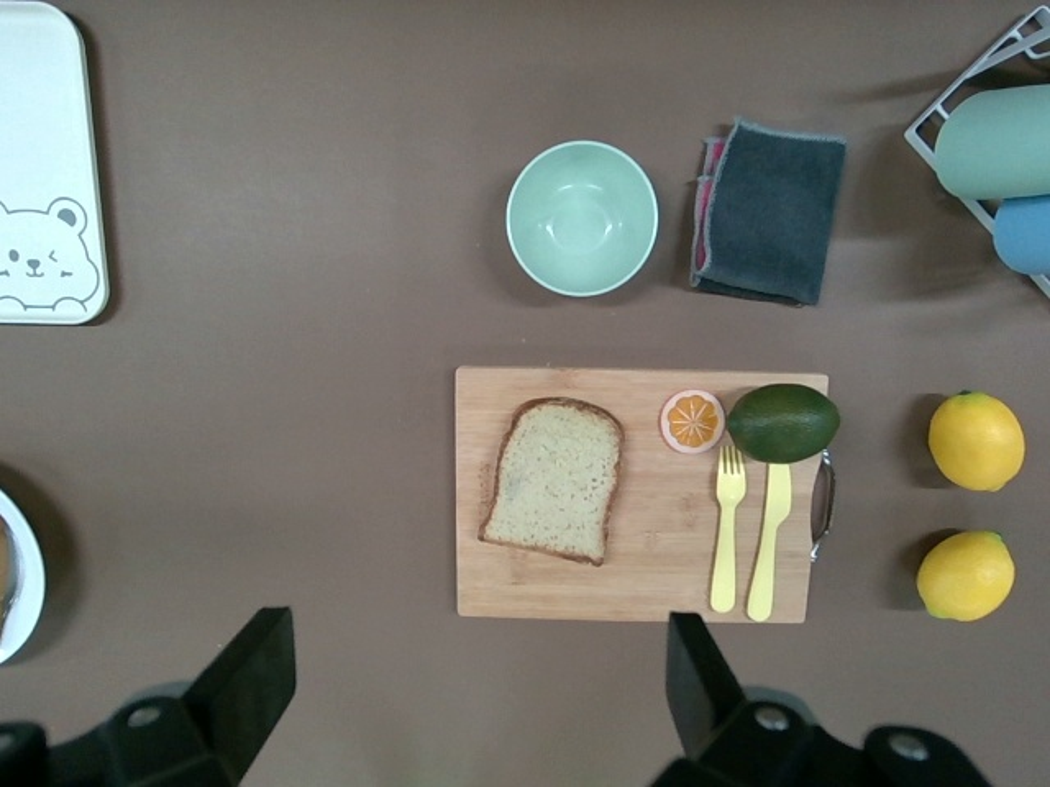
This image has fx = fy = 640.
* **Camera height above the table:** 22.7 inches
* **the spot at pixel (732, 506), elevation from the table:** 0.7 inches
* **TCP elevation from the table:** 16.7 inches
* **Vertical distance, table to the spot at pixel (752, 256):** 1.1 inches
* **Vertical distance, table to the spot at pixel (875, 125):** 0.0 inches
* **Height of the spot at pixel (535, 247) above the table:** 1.0 inches
